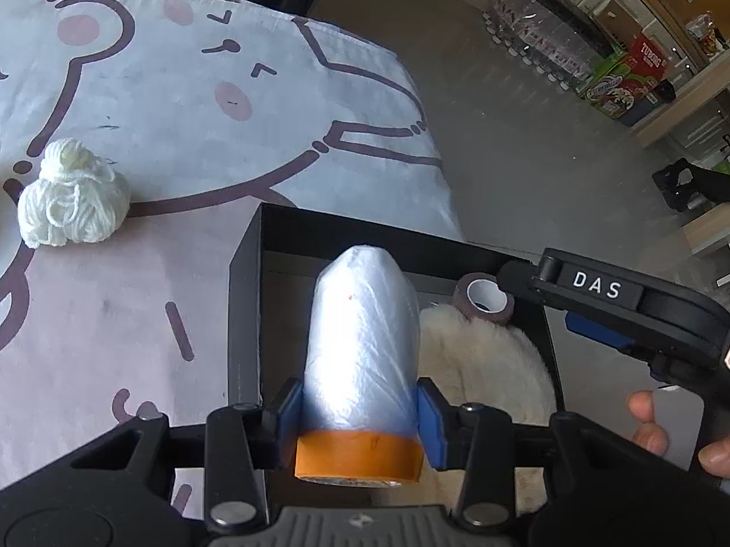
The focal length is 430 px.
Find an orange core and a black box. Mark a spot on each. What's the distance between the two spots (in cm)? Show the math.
Orange core: at (361, 324), depth ≈ 14.4 cm
Black box: at (246, 307), depth ≈ 19.8 cm
Gap in the image plane ≈ 5.4 cm
Depth gap = 19.8 - 14.4 = 5.4 cm
Total distance = √(gap in the image plane² + depth gap²) = √(5.4² + 5.4²) = 7.6 cm
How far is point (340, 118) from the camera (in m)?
0.362
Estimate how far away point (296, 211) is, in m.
0.213
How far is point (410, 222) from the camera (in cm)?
34.8
